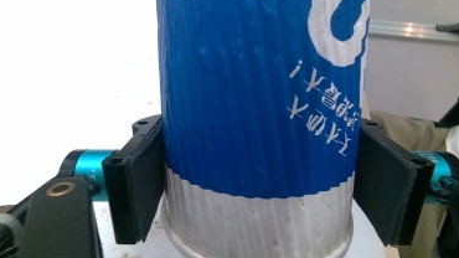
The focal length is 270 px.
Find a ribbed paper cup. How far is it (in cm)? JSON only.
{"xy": [261, 40], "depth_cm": 6.0}
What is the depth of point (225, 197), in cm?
7.2
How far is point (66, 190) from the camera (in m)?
0.068
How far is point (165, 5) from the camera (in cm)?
6.8
